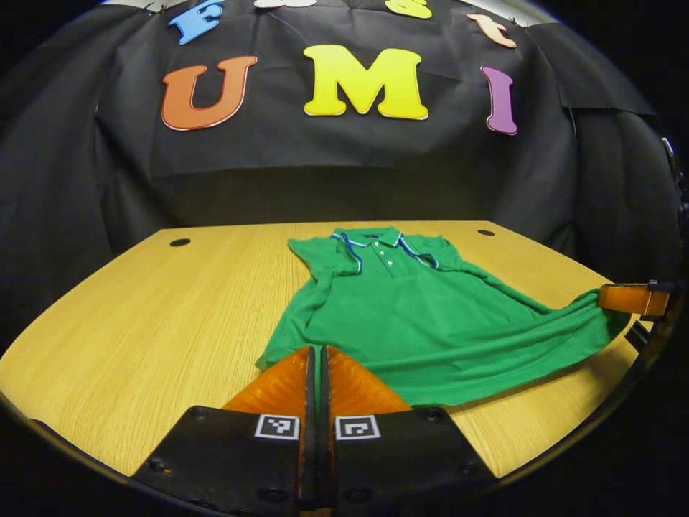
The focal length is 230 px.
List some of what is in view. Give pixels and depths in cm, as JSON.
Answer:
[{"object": "green polo shirt", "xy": [424, 316], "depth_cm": 25.2}, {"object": "wooden table", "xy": [151, 323], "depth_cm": 20.5}]

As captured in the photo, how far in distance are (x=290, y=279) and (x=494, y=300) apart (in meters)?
0.304

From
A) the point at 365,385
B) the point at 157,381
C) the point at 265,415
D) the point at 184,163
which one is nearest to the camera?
the point at 265,415

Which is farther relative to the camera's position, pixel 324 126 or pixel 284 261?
pixel 324 126

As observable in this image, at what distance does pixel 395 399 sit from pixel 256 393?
0.060 m

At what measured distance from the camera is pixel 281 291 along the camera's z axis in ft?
0.975

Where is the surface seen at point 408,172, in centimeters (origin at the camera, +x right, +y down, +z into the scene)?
(18.7, -27.5, 59.0)

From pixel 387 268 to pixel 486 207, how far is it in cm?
55.2

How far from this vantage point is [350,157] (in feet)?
1.827

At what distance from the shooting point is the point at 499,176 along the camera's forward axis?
1.931 ft

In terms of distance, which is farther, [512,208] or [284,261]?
[512,208]

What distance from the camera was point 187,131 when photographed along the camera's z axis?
1.411ft

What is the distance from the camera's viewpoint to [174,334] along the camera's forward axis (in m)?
0.202

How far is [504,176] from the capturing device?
0.583 m

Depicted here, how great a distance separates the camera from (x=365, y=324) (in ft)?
0.794

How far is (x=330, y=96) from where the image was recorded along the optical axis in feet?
1.552

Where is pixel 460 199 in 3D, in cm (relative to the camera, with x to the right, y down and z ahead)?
(37.4, -21.3, 64.0)

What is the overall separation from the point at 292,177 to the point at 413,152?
35.0cm
